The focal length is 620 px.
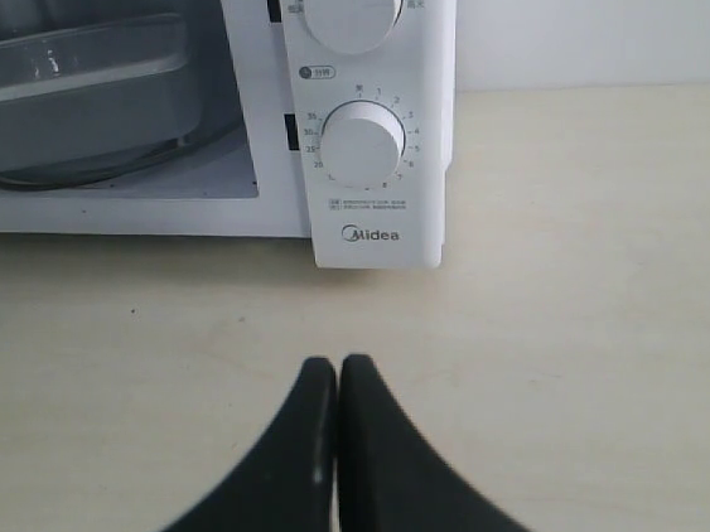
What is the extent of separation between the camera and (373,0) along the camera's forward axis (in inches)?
11.10

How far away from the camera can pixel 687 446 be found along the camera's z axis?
0.993 ft

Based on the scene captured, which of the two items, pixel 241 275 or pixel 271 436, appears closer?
pixel 271 436

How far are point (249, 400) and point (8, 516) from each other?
12.4 cm

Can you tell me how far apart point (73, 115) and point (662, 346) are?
387 millimetres

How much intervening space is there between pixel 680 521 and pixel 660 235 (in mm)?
212

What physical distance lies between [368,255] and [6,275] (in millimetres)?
272

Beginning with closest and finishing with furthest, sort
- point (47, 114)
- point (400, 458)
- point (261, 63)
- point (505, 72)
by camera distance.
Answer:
point (400, 458) → point (261, 63) → point (47, 114) → point (505, 72)

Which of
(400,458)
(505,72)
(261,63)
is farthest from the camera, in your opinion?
(505,72)

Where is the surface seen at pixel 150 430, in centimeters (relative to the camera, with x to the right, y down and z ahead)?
(-10.9, 8.7, 33.5)

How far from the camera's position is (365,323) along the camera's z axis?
0.39 meters

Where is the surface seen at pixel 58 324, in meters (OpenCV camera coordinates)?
(-0.194, 0.038, 0.407)

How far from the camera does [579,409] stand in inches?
12.76

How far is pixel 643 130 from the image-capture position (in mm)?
546

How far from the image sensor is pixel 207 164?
1.471 feet

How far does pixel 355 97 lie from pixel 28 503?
10.21 inches

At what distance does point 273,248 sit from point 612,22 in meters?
0.39

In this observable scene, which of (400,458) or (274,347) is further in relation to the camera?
(274,347)

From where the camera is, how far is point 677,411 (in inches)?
12.52

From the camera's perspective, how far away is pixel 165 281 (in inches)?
17.07

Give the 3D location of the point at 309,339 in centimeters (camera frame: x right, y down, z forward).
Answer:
(-2.7, 4.4, 37.7)

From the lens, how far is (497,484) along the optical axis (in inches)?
11.60
